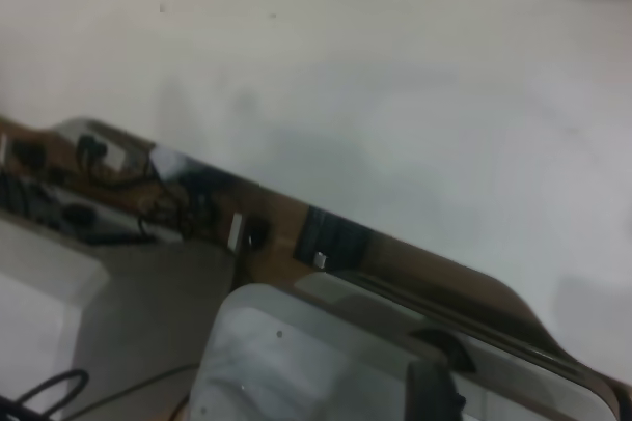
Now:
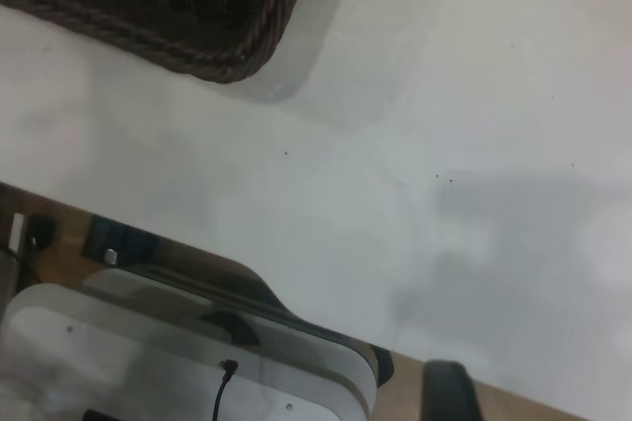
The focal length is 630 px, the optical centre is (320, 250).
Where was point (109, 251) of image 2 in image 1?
[318, 254]
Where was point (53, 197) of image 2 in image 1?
[275, 188]
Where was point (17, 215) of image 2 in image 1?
[236, 214]
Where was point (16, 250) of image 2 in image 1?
[233, 248]
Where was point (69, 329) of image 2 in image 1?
[278, 333]
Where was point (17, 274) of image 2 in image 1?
[233, 272]
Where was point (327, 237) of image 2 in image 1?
[630, 252]
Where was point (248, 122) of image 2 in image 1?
[522, 92]
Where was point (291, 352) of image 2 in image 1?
[514, 384]
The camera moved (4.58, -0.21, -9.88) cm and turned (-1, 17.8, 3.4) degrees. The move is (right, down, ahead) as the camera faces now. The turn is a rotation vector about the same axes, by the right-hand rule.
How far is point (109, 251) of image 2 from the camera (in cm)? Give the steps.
In image 1: (318, 254)
Lens distortion: small
With the camera's turn undone = (318, 254) rotated by (1, -17.8, -3.4) degrees = (116, 249)
Shift in x = 116 - 109 = 7 px, too small to triangulate
Estimated depth ~ 133.9 cm
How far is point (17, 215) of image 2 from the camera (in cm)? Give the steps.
In image 1: (236, 214)
Lens distortion: small
With the camera's turn undone = (236, 214) rotated by (1, -17.8, -3.4) degrees = (18, 211)
Shift in y = 211 - 215 = -4 px, too small to triangulate
Estimated depth ~ 141.6 cm
